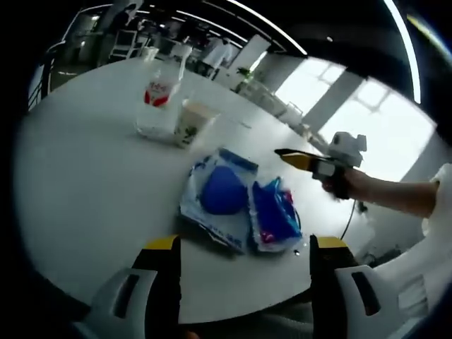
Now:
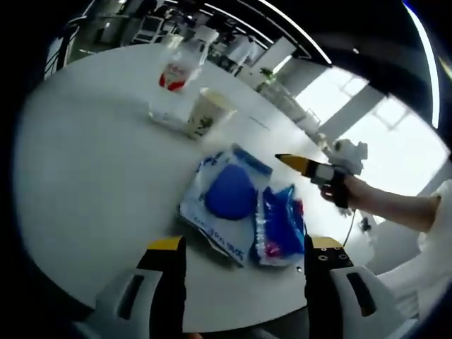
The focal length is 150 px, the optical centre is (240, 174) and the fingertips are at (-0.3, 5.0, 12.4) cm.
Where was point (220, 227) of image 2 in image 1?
[218, 222]
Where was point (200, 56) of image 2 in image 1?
[178, 71]
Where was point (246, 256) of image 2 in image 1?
[244, 244]
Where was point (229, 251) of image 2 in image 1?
[229, 241]
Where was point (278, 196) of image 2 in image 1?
[266, 189]
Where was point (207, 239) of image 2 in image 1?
[208, 233]
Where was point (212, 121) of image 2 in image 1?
[197, 129]
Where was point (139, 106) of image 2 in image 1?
[127, 124]
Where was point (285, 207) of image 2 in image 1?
[274, 197]
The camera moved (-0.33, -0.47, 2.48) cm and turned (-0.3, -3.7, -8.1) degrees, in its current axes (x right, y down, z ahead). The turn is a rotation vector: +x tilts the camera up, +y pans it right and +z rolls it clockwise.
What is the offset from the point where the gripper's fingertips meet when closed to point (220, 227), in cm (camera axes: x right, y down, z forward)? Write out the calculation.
Same point in image 1: (218, 222)
Lens distortion: small
Corrected for the turn = (218, 222) rotated by (0.3, 3.7, 8.1) degrees = (221, 218)
Shift in y = 218 - 227 = -9 px, too small to triangulate
Estimated depth ≈ 18.8 cm
Right of the camera ≈ -2.6 cm
Down from the camera ≈ 7.0 cm
From the fingertips = (right, down, depth) - fingertips = (-2.6, 7.0, 18.8) - (-0.3, 5.0, 12.4) = (-2.3, 2.0, 6.4) cm
Between the fingers? no
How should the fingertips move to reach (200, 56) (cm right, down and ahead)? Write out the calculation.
Same point in image 1: (178, 71)
Lens distortion: too large to triangulate
Estimated depth ≈ 16.3 cm
Right of the camera ≈ -5.9 cm
Down from the camera ≈ -17.1 cm
From the fingertips = (right, down, depth) - fingertips = (-5.9, -17.1, 16.3) - (-0.3, 5.0, 12.4) = (-5.6, -22.1, 3.9) cm
Between the fingers? no
